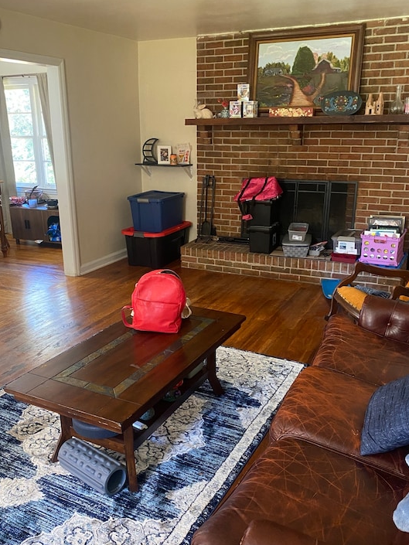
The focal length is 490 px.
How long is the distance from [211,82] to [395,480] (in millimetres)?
4484

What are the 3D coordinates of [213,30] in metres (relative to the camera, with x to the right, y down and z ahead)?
(0.09, -2.33, 4.72)

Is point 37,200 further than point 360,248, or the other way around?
point 37,200

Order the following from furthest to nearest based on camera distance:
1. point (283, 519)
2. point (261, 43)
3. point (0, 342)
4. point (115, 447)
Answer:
point (261, 43) → point (0, 342) → point (115, 447) → point (283, 519)

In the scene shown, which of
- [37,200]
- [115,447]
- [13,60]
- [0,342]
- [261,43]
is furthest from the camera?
[37,200]

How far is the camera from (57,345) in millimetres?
3305

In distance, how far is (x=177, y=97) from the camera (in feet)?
17.5

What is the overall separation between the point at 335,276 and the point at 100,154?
2.66m

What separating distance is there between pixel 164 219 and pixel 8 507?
3602mm

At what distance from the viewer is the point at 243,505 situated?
1.32 meters

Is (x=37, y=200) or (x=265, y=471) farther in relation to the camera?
(x=37, y=200)

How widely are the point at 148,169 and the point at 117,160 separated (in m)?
0.50

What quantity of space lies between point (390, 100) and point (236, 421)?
339 centimetres

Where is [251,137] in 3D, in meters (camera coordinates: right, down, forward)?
(0.49, -1.39, 5.05)

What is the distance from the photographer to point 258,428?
7.79ft

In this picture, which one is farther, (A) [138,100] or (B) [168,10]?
(A) [138,100]

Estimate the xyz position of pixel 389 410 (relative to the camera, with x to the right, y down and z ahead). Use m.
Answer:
(0.59, 0.44, 1.55)

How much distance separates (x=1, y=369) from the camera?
117 inches

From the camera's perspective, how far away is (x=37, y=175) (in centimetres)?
683

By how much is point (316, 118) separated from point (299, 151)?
0.48m

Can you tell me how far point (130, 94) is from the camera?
5.36m

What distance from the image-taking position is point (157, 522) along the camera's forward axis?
1.80m

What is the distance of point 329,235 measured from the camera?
194 inches
